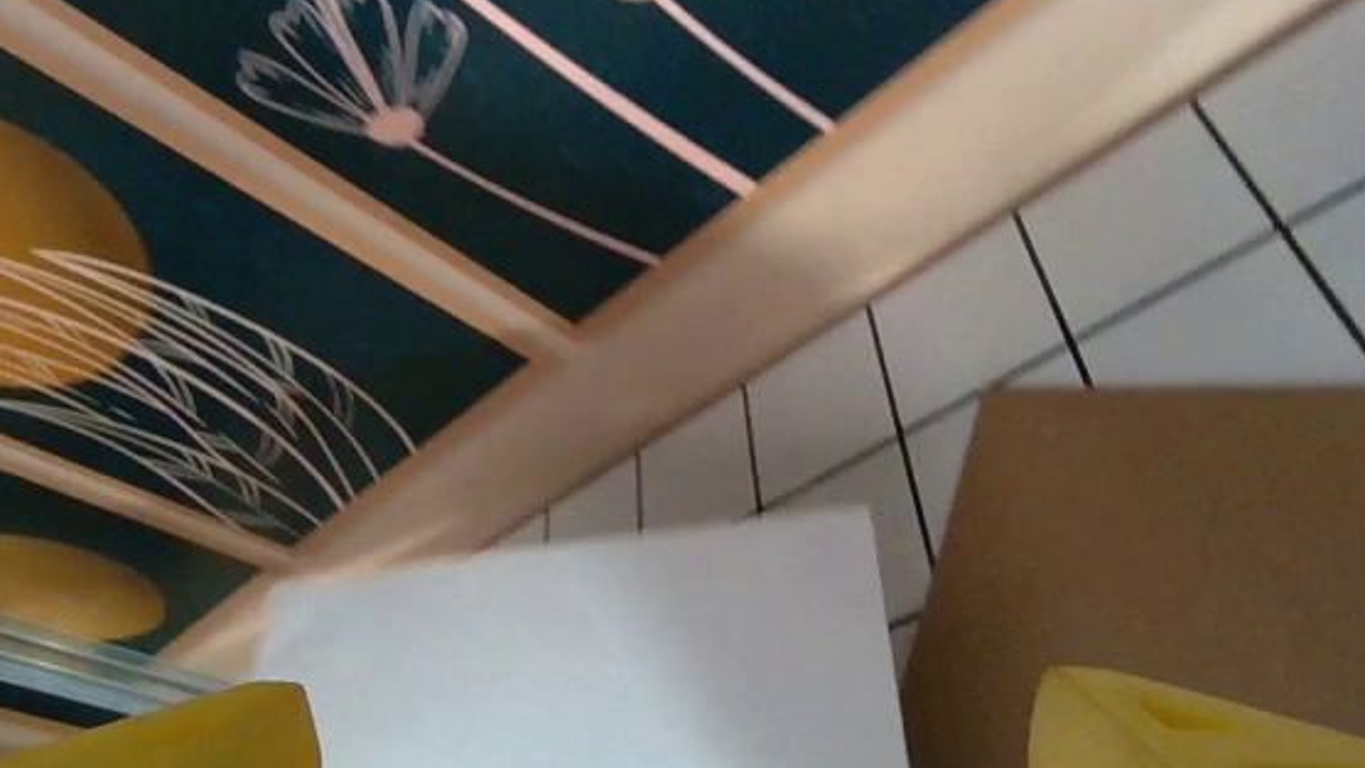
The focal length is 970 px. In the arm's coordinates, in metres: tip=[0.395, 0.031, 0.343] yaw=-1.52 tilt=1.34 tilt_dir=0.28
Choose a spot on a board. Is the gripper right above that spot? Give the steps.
Board: pixel (1189, 607)
Spot straight below the gripper: below the picture
Error right in the picture ~ -0.024 m
Error up in the picture ~ 0.157 m
Picture right, in the arm's axes = (cos(yaw), sin(yaw)) = (cos(-1.52), sin(-1.52)) = (0.051, -0.999)
Picture up, in the arm's axes = (-sin(yaw), cos(yaw)) = (0.999, 0.051)
Move = error right * picture right + error up * picture up = -0.024 * (0.051, -0.999) + 0.157 * (0.999, 0.051) = (0.156, 0.032) m
Goal = tip + move = (0.395, 0.031) + (0.156, 0.032) = (0.551, 0.063) m
Length of the move = sqrt(0.156**2 + 0.032**2) = 0.159 m
Lined up (within 0.02 m)? 0.159 >= 0.02, so no
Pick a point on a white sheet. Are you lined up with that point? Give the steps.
White sheet: pixel (600, 752)
Spot straight below the gripper: below the picture
Error right in the picture ~ -0.216 m
Error up in the picture ~ 0.120 m
Picture right, in the arm's axes = (cos(yaw), sin(yaw)) = (cos(-1.52), sin(-1.52)) = (0.051, -0.999)
Picture up, in the arm's axes = (-sin(yaw), cos(yaw)) = (0.999, 0.051)
Move = error right * picture right + error up * picture up = -0.216 * (0.051, -0.999) + 0.120 * (0.999, 0.051) = (0.109, 0.222) m
Goal = tip + move = (0.395, 0.031) + (0.109, 0.222) = (0.504, 0.253) m
Length of the move = sqrt(0.109**2 + 0.222**2) = 0.247 m
Lined up (within 0.02 m)? 0.247 >= 0.02, so no
